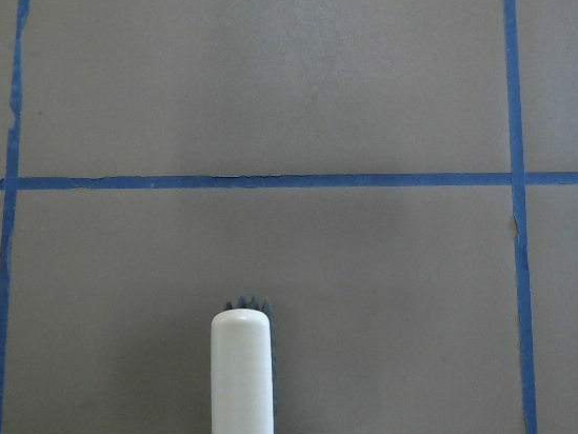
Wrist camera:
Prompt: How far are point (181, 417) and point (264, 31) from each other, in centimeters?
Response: 31.2 centimeters

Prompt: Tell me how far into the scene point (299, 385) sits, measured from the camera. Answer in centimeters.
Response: 37.0 centimeters

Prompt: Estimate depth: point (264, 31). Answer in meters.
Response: 0.400 meters

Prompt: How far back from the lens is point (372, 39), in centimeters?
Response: 39.5 centimeters

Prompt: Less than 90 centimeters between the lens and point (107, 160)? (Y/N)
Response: Y

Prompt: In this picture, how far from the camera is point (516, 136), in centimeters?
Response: 38.1 centimeters

